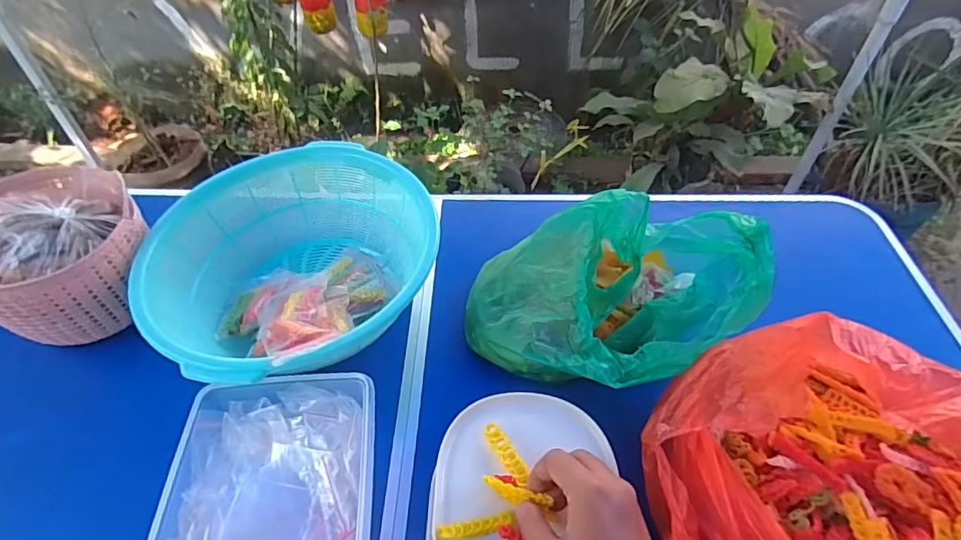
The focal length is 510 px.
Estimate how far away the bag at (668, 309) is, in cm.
50.1
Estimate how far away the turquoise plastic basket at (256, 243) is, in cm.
56.8
